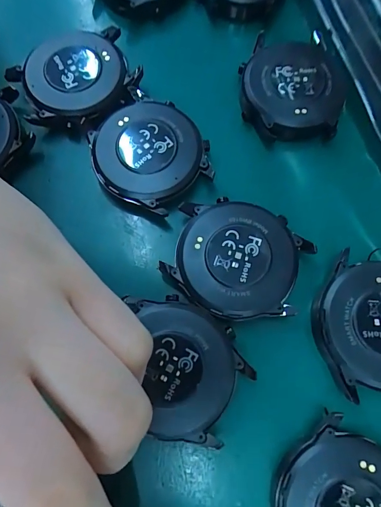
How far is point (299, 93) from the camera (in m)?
0.148
